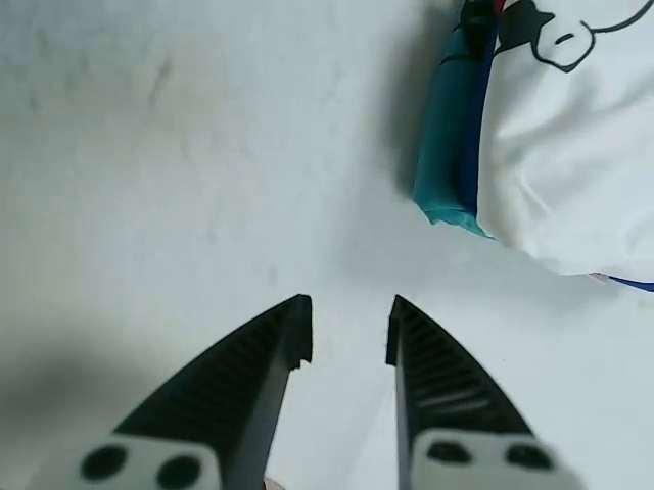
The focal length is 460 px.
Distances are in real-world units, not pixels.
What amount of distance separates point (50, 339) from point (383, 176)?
0.204 m

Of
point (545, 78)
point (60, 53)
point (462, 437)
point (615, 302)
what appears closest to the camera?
point (462, 437)

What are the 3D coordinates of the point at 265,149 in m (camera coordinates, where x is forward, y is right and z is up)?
(0.258, -0.040, 0.054)

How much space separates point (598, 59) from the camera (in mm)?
196

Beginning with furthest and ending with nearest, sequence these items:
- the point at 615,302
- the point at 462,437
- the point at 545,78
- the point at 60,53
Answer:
the point at 615,302 > the point at 60,53 > the point at 545,78 > the point at 462,437

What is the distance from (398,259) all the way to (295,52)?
13.1cm

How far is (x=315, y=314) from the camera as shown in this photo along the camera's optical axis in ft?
0.876

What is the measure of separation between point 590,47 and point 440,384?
17.3 cm

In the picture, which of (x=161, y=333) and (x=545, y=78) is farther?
(x=161, y=333)

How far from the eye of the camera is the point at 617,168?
0.192 meters

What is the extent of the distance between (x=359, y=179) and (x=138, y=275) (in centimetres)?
13.4

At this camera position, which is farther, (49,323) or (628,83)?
(49,323)

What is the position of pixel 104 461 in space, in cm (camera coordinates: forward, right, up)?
(7.3, -3.6, -3.4)

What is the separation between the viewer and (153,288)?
0.255m

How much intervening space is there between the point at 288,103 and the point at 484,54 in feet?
0.350

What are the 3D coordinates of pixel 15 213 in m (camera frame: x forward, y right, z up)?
(0.244, -0.169, 0.017)

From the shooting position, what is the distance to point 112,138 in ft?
0.812

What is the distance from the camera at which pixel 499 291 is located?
28.0cm

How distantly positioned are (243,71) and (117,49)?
0.066 meters

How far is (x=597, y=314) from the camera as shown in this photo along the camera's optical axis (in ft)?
0.948

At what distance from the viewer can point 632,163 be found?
194mm

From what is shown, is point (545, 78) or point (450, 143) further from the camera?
point (450, 143)

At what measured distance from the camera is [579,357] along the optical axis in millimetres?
289
